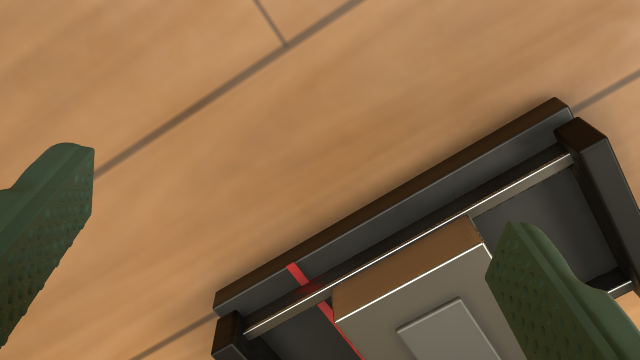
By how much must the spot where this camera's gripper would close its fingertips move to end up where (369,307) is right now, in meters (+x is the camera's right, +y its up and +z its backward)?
(0.031, -0.057, -0.142)

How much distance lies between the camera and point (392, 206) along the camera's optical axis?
32.2 centimetres

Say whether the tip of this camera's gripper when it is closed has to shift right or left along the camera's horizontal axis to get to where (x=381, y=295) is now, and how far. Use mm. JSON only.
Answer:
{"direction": "right", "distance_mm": 37}

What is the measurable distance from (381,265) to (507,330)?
0.077m

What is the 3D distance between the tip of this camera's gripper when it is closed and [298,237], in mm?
198

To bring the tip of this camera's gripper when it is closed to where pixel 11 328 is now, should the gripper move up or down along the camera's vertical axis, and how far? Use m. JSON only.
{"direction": "down", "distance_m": 0.018}

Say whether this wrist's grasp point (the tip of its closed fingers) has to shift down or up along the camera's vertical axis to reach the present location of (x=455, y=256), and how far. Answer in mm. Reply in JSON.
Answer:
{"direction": "down", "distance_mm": 29}

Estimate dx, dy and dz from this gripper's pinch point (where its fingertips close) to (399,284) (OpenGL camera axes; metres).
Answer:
(0.046, -0.044, -0.138)

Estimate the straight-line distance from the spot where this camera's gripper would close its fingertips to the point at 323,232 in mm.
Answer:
192

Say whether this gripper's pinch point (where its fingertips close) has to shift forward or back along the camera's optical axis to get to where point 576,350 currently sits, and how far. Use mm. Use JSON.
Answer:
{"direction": "back", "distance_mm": 38}

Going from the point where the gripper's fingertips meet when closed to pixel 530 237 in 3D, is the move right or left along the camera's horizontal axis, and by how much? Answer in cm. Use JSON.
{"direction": "right", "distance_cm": 6.0}

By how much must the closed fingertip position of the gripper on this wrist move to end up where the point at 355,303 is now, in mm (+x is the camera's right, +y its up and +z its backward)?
(23, -56, -147)

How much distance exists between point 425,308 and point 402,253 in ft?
0.106

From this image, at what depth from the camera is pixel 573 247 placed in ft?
1.112

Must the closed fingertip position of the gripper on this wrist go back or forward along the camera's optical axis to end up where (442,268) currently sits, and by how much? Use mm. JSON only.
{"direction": "forward", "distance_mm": 133}

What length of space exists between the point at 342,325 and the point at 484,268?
8.0 centimetres

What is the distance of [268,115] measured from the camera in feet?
1.029

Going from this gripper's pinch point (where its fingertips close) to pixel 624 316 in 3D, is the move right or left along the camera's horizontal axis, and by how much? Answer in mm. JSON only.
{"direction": "right", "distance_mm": 70}

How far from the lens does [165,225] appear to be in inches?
13.43

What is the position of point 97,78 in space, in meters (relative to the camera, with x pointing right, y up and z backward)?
(-0.120, 0.055, -0.301)
